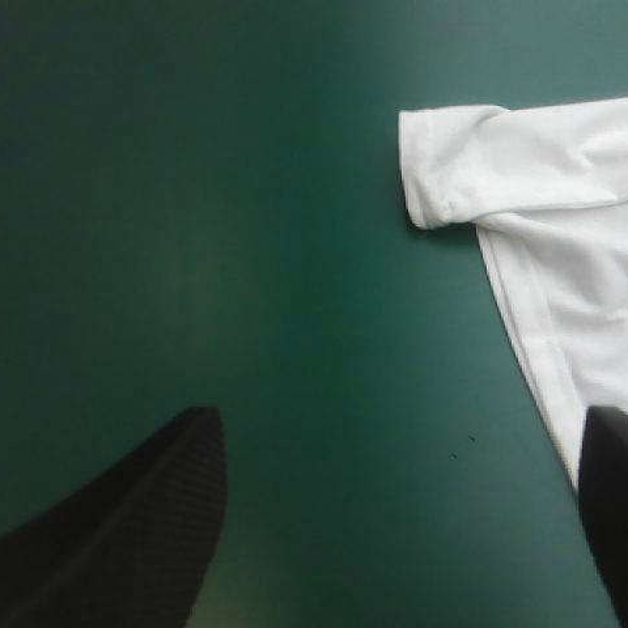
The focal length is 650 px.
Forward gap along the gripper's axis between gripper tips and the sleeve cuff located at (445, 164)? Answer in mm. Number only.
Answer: 324
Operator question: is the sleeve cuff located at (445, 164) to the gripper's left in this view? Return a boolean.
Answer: false
